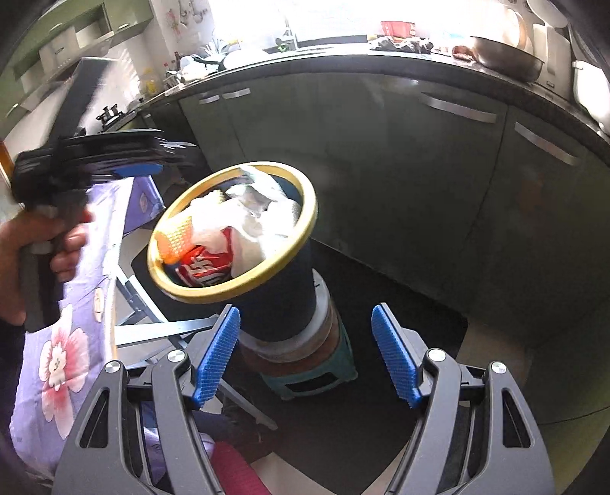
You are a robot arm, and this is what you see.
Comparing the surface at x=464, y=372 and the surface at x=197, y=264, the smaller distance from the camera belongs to the surface at x=464, y=372.
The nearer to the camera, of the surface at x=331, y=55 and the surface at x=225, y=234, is the surface at x=225, y=234.
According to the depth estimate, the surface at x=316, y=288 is 46.0 cm from the camera.
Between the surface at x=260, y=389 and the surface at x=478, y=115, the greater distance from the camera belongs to the surface at x=260, y=389.
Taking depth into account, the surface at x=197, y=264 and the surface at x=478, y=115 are 49.1 cm apart.
